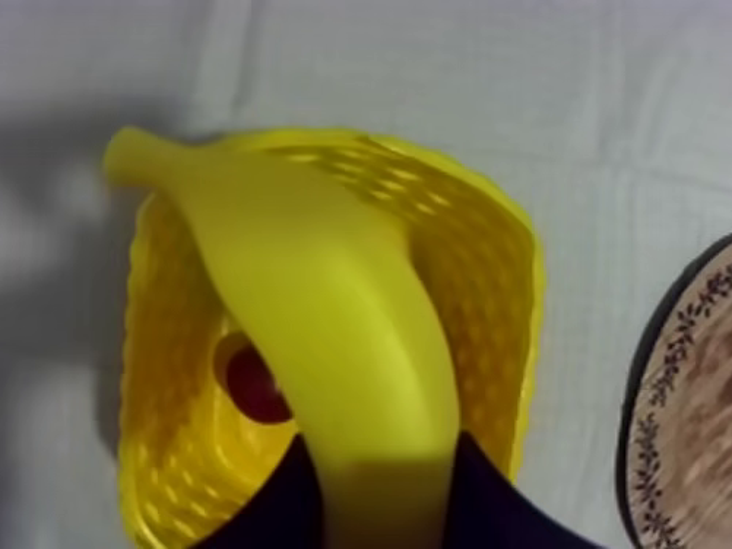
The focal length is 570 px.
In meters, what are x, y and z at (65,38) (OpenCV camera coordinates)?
(-0.215, -0.169, 0.337)

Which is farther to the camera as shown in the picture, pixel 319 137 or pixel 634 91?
pixel 634 91

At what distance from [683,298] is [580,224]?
99mm

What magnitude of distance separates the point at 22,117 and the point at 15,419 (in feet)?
0.710

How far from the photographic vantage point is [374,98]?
36.0 centimetres

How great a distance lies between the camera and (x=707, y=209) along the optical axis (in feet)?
1.268

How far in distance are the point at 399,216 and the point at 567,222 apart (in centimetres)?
13.3

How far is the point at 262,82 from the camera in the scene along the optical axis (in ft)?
1.157

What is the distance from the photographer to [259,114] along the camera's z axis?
353 millimetres

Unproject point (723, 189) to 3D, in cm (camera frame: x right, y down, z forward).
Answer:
(29.0, -7.0, 38.8)

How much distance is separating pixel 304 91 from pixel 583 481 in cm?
34.2

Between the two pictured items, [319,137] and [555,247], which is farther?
[555,247]

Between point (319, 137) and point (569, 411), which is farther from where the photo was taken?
point (569, 411)

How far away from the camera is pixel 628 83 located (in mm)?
379

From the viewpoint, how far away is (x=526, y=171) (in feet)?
1.218

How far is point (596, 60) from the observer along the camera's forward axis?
1.233ft

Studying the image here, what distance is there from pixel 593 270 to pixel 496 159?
105mm

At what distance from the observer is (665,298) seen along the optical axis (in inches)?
15.04

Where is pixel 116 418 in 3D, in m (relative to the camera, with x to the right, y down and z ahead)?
(-0.169, 0.097, 0.348)

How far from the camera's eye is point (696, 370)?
0.377 m

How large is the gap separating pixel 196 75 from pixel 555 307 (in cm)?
29.0
